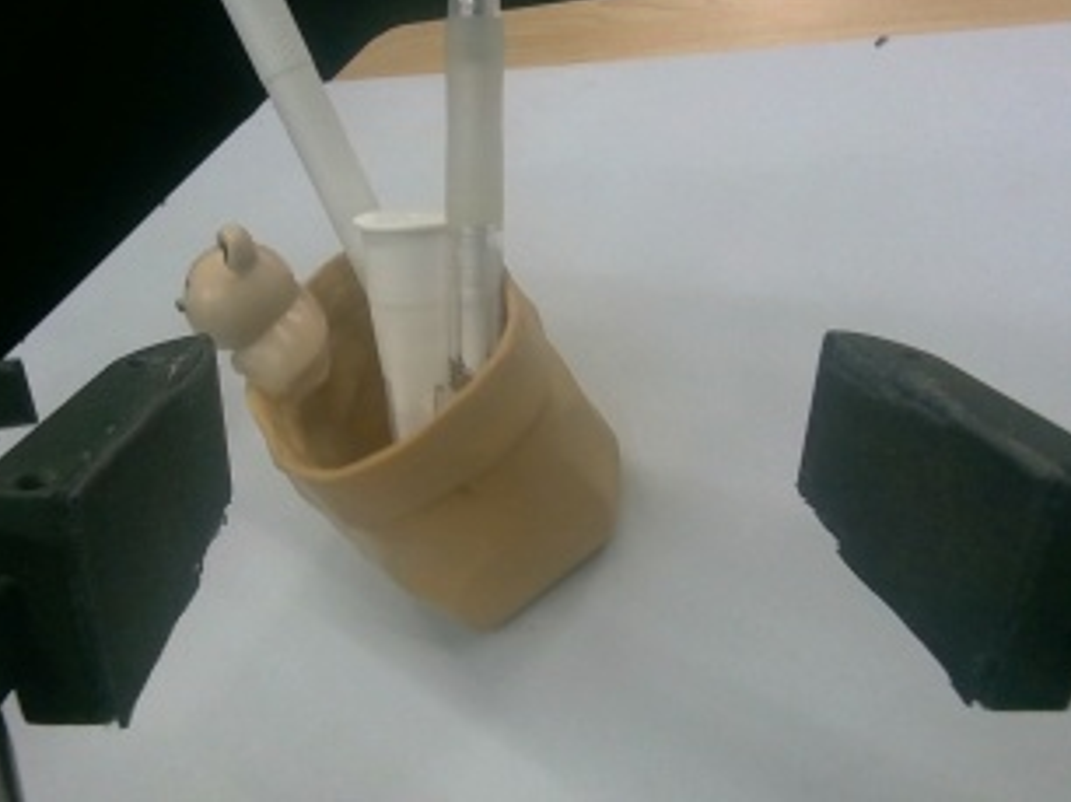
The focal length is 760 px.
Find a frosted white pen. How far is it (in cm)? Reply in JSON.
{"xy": [474, 12], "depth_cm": 14.0}
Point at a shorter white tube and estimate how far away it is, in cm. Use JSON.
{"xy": [407, 243], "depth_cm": 15.8}
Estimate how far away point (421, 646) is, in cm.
20.3
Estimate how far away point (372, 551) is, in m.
0.170
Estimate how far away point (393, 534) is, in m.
0.161
